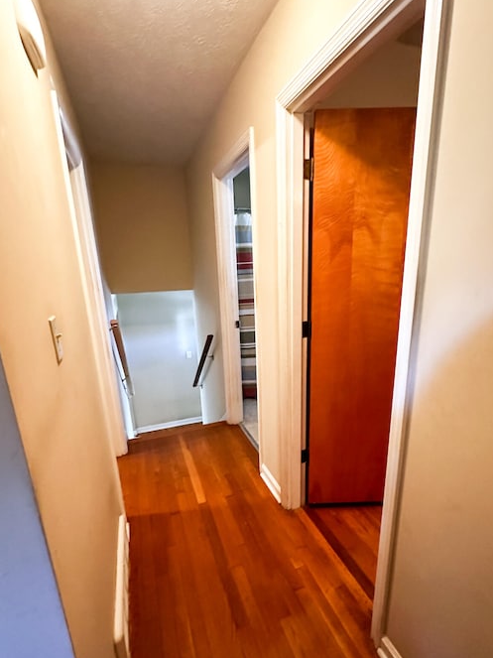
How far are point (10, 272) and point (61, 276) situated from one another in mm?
569

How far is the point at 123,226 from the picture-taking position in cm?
366

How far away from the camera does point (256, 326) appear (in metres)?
2.13

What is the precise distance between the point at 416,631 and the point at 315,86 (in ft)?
6.28

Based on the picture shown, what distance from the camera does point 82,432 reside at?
1.07 meters

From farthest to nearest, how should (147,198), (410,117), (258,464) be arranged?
(147,198) > (258,464) > (410,117)

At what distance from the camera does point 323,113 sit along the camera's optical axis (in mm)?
1589

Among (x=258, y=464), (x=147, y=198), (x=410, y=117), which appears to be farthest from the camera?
(x=147, y=198)

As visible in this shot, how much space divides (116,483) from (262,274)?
1395 millimetres

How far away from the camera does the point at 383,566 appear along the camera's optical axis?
1.08 m

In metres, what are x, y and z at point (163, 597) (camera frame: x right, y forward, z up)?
(-0.37, 1.41, -1.20)

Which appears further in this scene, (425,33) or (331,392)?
(331,392)

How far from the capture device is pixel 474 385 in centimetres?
75

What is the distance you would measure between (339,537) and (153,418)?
14.4ft

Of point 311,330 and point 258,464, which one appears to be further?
point 258,464

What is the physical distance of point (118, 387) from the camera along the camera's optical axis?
2.86m

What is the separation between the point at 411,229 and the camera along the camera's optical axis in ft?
2.98

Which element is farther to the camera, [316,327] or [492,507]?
[316,327]

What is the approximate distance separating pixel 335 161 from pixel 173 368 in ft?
14.7

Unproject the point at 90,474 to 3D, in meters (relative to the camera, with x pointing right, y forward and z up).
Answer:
(-0.50, 1.08, -0.48)

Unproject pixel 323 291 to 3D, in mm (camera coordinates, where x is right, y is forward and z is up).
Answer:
(392, 1698, 175)

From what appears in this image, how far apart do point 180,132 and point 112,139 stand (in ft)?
1.86

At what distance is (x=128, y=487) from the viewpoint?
2.21 metres
